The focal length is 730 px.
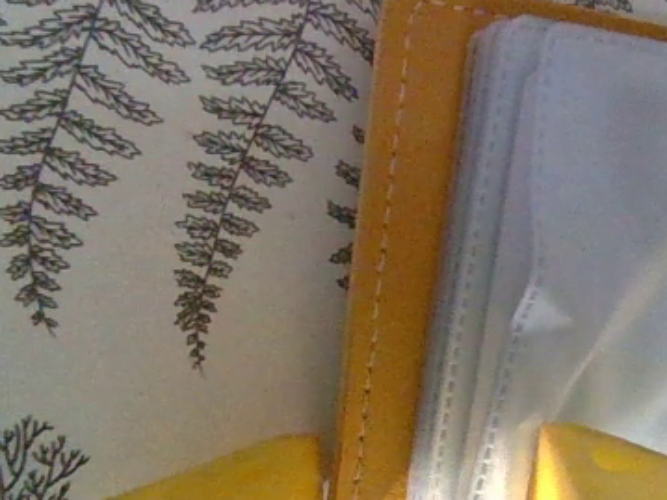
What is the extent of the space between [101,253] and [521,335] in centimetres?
5.2

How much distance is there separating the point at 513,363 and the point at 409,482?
2.1 centimetres

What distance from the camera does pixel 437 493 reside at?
93 millimetres

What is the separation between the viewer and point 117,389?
0.093 metres

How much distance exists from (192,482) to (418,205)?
41mm

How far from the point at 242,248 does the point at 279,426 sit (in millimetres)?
24

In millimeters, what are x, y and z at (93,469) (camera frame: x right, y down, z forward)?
(-29, 27, 94)

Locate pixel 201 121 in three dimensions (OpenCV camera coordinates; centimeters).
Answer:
(-1.6, -1.6, 9.0)

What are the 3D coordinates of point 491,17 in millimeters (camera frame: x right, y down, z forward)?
(21, -31, 92)

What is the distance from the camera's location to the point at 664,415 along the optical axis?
0.096m

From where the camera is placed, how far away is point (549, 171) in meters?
0.086

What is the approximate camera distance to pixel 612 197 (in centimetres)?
8.8

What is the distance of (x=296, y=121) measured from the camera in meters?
0.092

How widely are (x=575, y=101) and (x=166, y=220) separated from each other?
0.052 m

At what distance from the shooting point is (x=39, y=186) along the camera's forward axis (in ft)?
0.289

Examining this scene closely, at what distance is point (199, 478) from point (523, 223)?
1.83 inches

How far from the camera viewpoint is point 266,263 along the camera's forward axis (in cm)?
9.4

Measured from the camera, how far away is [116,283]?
0.299ft
